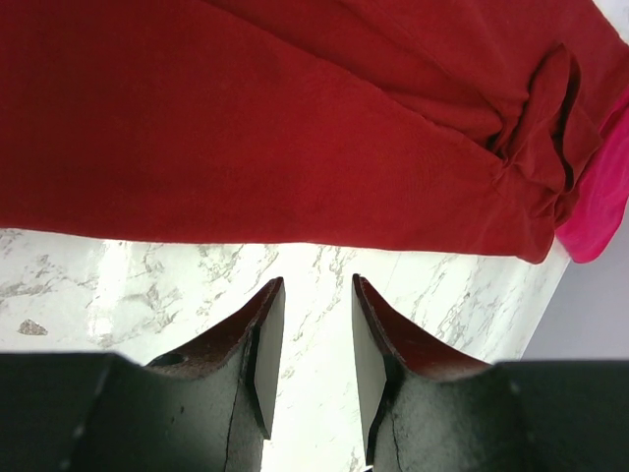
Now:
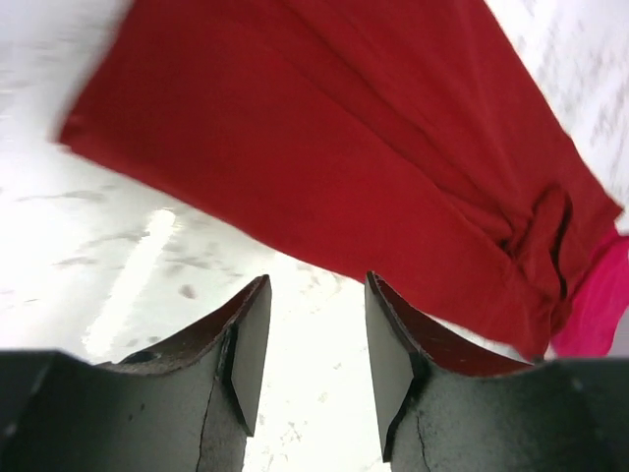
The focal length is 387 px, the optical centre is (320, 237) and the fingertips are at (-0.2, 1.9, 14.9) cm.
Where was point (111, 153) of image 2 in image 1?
out of view
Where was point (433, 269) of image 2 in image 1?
[401, 198]
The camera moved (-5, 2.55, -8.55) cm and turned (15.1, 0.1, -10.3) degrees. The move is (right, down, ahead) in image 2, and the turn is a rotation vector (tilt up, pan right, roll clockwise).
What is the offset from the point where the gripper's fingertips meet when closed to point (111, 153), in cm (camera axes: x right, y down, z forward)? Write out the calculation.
In image 1: out of view, so can't triangulate
Estimated depth ≈ 17.5 cm
Right of the camera = (x - centre x) * depth / focal length = (111 - 320) * 17.5 / 387 = -9.5 cm
Down from the camera = (y - centre y) * depth / focal length = (153 - 237) * 17.5 / 387 = -3.8 cm
Offset = (right, down, depth) - fingertips = (-9.5, -3.8, 17.5) - (-0.2, 1.9, 14.9) = (-9.3, -5.7, 2.6) cm
Between the fingers? no
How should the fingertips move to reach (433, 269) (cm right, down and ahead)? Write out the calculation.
In image 1: (401, 198)
Lens distortion: small
Corrected for the turn = (401, 198) rotated by (-15.1, -0.1, 10.3) degrees = (398, 316)
Parallax in y = 316 - 269 = 47 px
Pixels from centre = 316 - 237 = 79 px
Depth = (focal length * move down - pixels from centre * move ahead) / parallax = (387 * 2.55 - 79 * (-8.55)) / 47 = (986.85 - (-675.45)) / 47 = 1662.3 / 47 = 35.4 cm
Right of the camera = (x - centre x) * depth / focal length = (433 - 320) * 35.4 / 387 = 10.3 cm
Down from the camera = (y - centre y) * depth / focal length = (269 - 237) * 35.4 / 387 = 2.9 cm
Offset = (right, down, depth) - fingertips = (10.3, 2.9, 35.4) - (-0.2, 1.9, 14.9) = (10.5, 1.0, 20.5) cm
Between the fingers? no
